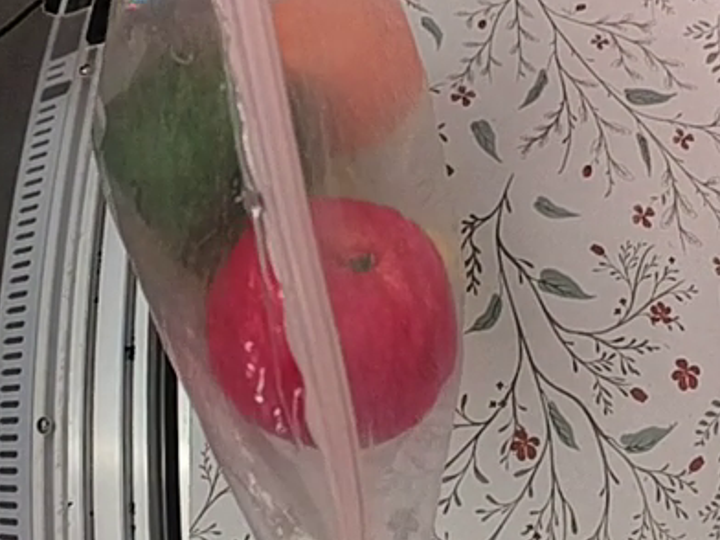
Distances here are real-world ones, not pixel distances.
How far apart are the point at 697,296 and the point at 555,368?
0.092 meters

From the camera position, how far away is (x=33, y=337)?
0.378 metres

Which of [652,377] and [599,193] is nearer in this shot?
[652,377]

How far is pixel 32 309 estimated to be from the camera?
15.19 inches

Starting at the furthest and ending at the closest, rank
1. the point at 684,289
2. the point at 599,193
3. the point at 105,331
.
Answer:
1. the point at 105,331
2. the point at 599,193
3. the point at 684,289

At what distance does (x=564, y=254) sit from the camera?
0.334m

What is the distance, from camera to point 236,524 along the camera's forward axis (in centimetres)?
31.5

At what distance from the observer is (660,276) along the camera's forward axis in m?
0.320

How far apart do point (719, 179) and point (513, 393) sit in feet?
0.598

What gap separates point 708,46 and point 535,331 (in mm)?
238

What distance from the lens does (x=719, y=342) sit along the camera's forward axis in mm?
301

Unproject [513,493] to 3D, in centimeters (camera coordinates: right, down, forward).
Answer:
(7.8, 11.2, 29.7)

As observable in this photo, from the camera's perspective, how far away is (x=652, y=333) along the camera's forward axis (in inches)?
12.21

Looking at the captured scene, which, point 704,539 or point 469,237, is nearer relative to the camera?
point 704,539

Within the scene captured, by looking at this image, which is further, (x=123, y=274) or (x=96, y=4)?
(x=96, y=4)

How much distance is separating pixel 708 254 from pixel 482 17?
21.4 centimetres

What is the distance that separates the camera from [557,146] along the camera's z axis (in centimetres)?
35.7

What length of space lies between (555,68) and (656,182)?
9.9 centimetres

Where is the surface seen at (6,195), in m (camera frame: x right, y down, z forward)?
(-0.270, -0.060, 0.426)

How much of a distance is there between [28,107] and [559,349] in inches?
17.21

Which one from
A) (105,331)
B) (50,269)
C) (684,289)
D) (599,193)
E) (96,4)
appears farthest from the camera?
(96,4)

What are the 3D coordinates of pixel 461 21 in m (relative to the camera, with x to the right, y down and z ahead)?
(0.069, -0.170, 0.401)

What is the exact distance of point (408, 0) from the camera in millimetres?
415
